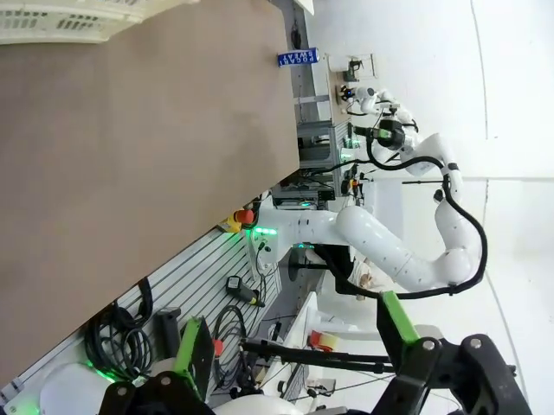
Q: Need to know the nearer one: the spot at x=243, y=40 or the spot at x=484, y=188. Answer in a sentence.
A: Between the spot at x=243, y=40 and the spot at x=484, y=188, the one closer to the camera is the spot at x=243, y=40.
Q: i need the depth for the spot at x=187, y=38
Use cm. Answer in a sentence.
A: The picture puts the spot at x=187, y=38 at a depth of 51.5 centimeters.
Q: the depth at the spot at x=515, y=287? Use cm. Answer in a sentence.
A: The picture puts the spot at x=515, y=287 at a depth of 300.0 centimeters.
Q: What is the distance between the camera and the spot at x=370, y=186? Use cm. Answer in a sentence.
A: From the lens, the spot at x=370, y=186 is about 279.6 centimeters away.
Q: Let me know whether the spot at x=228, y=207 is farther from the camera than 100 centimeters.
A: no
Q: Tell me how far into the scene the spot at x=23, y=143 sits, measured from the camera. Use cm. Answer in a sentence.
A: The distance between the camera and the spot at x=23, y=143 comes out to 25.6 centimeters.
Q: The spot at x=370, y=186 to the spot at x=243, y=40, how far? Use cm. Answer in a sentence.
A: In the real scene, the spot at x=370, y=186 and the spot at x=243, y=40 are separated by 228.6 centimeters, point to point.
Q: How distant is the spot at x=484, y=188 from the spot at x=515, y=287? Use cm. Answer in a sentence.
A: The vector from the spot at x=515, y=287 to the spot at x=484, y=188 has a length of 141.9 centimeters.
